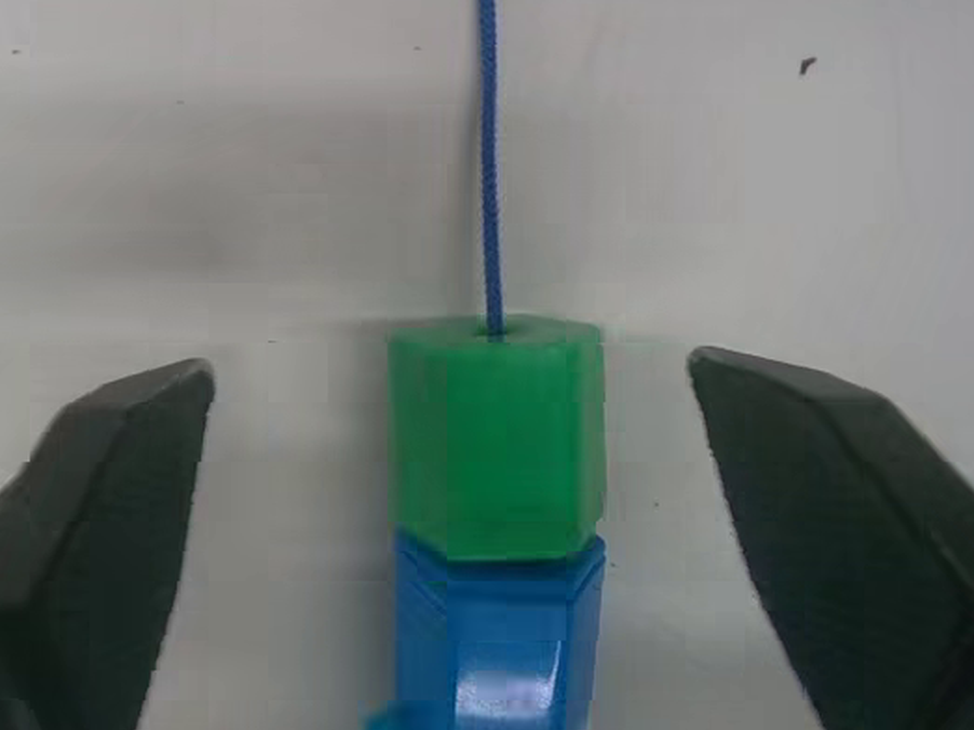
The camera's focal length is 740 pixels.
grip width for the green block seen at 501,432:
0.031 meters.
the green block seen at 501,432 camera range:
0.096 meters.
